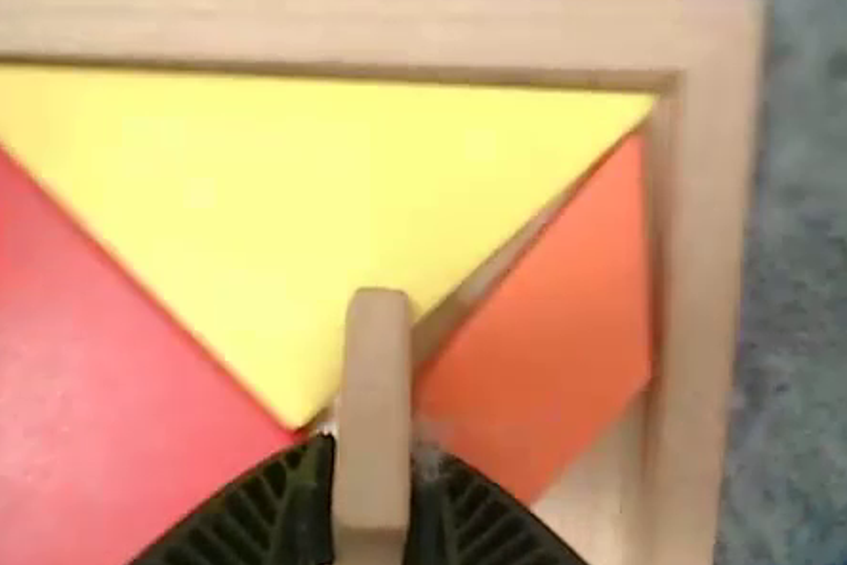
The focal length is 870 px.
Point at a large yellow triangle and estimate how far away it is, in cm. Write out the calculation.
Location: (275, 197)
Endpoints: (277, 418), (292, 77)
Span in pixels = sqrt((292 - 277)^2 + (418 - 77)^2) = 341 px
Actual span ≈ 5.1 cm
Distance = focal length * actual span / span in pixels = 870 * 5.1 / 341 = 13.0 cm
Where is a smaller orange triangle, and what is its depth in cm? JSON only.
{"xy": [563, 342], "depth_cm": 13.0}
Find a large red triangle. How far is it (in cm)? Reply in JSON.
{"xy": [65, 388], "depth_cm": 13.6}
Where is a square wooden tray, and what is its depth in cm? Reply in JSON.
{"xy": [313, 21], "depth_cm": 12.0}
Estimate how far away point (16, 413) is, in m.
0.137
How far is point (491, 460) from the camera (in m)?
0.134
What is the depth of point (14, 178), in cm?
12.8
